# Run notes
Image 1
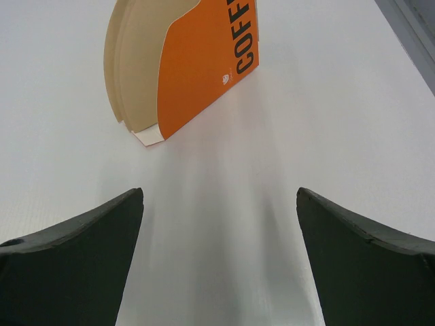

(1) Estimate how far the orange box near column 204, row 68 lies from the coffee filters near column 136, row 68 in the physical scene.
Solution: ~57 millimetres
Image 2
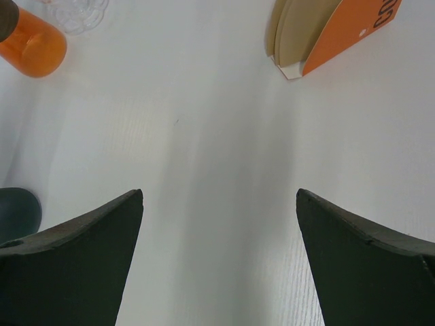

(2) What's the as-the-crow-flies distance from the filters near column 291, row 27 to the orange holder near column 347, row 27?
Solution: Close to 59 millimetres.
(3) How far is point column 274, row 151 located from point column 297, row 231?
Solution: Estimated: 96 millimetres.
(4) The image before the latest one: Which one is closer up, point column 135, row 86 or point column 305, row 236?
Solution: Point column 305, row 236 is nearer the lens.
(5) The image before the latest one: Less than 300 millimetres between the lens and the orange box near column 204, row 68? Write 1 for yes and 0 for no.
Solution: 1
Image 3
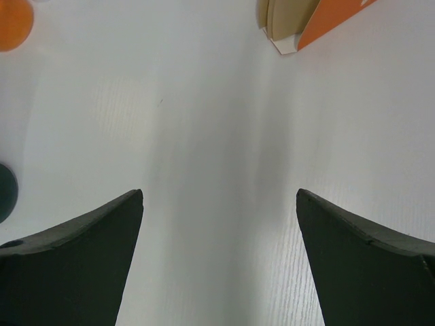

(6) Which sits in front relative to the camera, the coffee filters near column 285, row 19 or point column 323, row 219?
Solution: That's point column 323, row 219.
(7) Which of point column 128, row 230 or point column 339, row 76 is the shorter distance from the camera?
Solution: Should be point column 128, row 230.
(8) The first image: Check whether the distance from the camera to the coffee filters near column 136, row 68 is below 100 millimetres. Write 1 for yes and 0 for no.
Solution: 0
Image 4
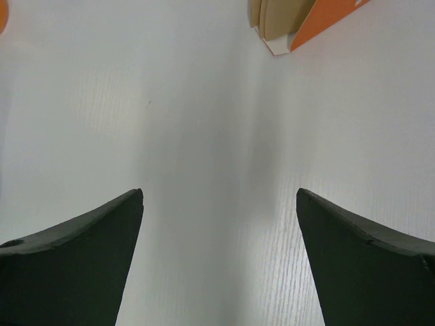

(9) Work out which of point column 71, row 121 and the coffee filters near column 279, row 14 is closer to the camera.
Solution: It looks like the coffee filters near column 279, row 14 is nearer.
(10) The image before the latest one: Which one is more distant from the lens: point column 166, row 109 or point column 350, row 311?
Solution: That's point column 166, row 109.
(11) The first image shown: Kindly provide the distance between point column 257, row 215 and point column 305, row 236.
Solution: 74 millimetres
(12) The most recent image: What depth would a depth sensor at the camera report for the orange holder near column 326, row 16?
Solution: I'd estimate 258 millimetres.
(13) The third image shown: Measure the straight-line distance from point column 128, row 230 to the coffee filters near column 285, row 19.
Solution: approx 270 millimetres
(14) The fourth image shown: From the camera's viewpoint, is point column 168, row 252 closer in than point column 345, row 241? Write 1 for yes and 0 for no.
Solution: 0
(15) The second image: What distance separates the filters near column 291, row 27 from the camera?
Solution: Maybe 299 millimetres.
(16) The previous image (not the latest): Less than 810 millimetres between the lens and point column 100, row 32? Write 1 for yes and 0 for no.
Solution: 1
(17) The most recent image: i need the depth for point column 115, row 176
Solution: Looks like 307 millimetres.
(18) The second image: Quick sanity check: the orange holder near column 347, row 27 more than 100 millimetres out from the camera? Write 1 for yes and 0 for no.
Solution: 1
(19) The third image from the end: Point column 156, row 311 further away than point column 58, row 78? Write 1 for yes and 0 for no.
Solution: 0
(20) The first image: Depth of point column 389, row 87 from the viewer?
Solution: Estimated at 256 millimetres.
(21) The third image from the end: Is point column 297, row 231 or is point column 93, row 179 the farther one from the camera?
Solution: Point column 93, row 179 lies farther out.
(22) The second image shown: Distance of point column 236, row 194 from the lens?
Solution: Estimated at 318 millimetres.
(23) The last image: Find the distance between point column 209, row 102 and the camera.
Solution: Approximately 299 millimetres.
